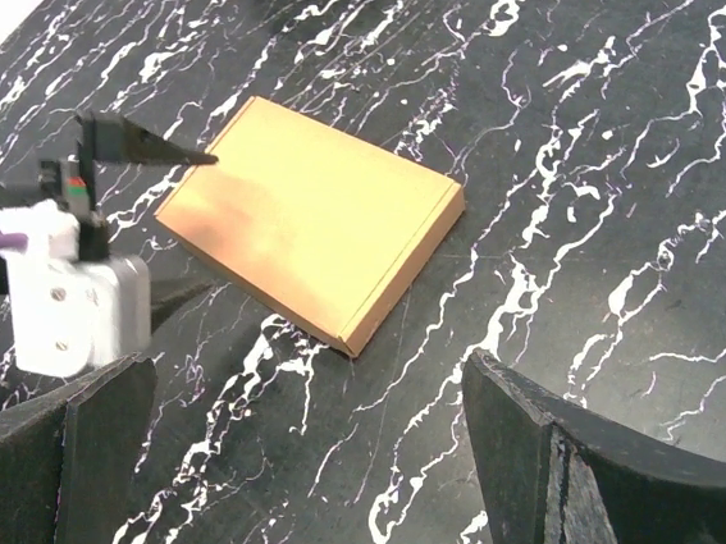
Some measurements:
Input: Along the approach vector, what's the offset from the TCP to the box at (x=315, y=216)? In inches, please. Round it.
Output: 8 in
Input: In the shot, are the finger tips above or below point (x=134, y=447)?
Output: above
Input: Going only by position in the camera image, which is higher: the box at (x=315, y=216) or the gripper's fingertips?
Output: the box at (x=315, y=216)
